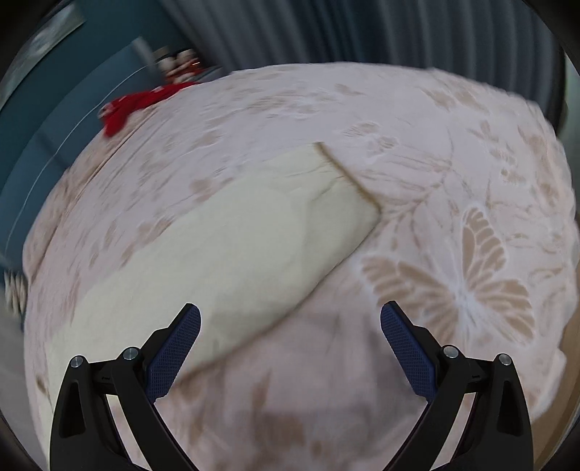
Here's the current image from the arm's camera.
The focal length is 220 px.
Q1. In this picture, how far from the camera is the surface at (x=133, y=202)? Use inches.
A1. 14.5 inches

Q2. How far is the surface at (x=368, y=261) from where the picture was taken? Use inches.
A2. 6.4 inches

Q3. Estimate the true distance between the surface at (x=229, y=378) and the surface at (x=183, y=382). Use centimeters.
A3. 5.1 centimeters

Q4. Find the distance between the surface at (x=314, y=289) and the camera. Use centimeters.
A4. 16.6 centimeters

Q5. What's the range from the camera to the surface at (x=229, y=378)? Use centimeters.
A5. 14.6 centimeters

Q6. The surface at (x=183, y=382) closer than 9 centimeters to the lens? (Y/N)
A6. N

